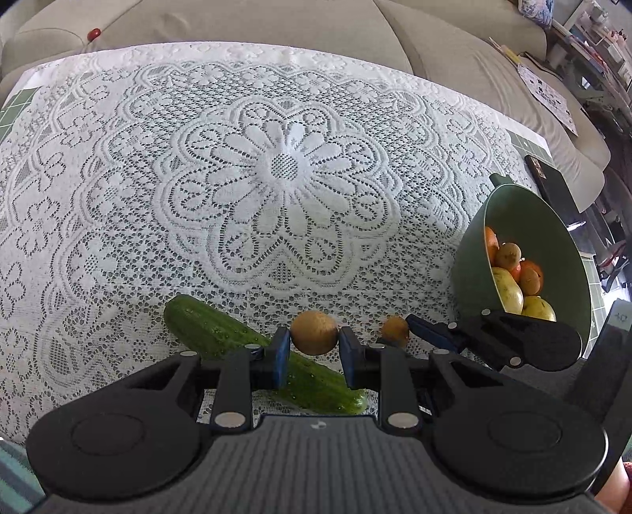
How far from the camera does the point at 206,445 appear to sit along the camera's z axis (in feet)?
0.170

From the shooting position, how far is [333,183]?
294mm

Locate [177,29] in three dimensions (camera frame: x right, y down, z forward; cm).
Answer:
(-26.8, -44.7, 38.0)

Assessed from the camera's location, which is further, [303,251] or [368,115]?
[368,115]

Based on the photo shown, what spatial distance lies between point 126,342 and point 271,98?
0.317 meters

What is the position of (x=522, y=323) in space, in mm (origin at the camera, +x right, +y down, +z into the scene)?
(138, 40, 161)

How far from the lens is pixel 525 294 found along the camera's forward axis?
25.8cm

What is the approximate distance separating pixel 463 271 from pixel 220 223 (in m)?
0.219

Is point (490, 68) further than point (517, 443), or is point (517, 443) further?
point (490, 68)

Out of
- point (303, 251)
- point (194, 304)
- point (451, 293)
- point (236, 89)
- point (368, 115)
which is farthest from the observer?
point (368, 115)

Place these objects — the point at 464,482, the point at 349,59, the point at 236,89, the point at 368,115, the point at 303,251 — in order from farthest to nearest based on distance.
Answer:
the point at 349,59 → the point at 368,115 → the point at 236,89 → the point at 303,251 → the point at 464,482

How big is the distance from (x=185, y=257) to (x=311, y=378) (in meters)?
0.141

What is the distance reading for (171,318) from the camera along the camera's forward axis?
183 mm

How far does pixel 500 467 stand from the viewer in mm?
38

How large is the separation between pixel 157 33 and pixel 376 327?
0.622 m

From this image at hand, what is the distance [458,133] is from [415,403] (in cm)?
46.5

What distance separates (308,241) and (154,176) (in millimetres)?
166

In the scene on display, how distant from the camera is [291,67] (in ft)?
1.210

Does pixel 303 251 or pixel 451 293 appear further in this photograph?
pixel 451 293

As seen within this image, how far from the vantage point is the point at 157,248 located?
0.224 m

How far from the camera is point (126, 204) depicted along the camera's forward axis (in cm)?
23.2

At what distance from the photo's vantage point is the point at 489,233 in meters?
0.254

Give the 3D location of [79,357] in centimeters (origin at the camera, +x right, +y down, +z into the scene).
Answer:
(-19.3, 7.5, 17.2)
